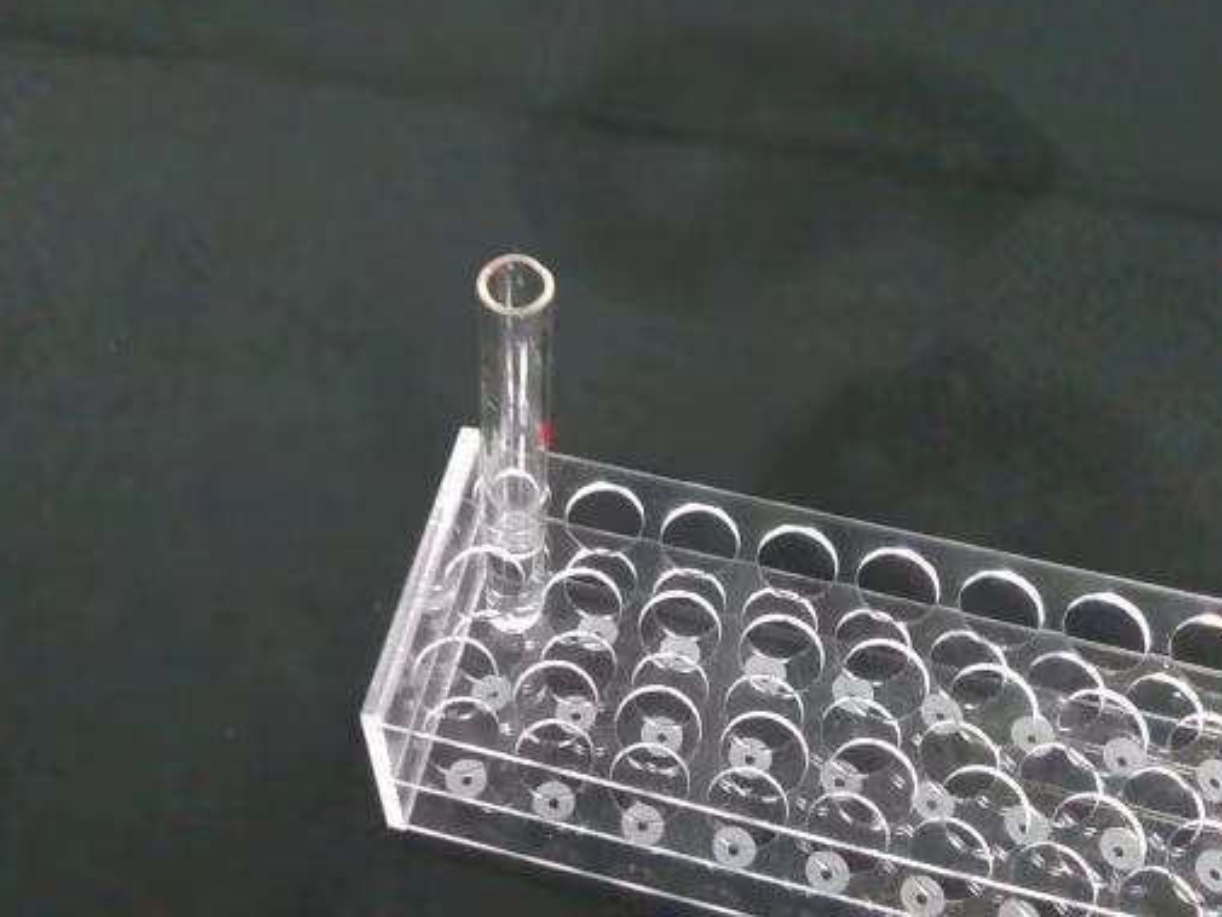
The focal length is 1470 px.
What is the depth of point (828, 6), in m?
0.588
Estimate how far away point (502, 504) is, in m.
0.367
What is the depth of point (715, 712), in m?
0.373
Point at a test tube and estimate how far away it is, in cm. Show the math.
Location: (516, 293)
Edges: (482, 405), (550, 405)
Apparent span = 550 − 482 = 68 px
True span ≈ 1.5 cm
Distance from the camera = focal length × true span ÷ apparent span = 1470 × 1.5 ÷ 68 = 32.4 cm
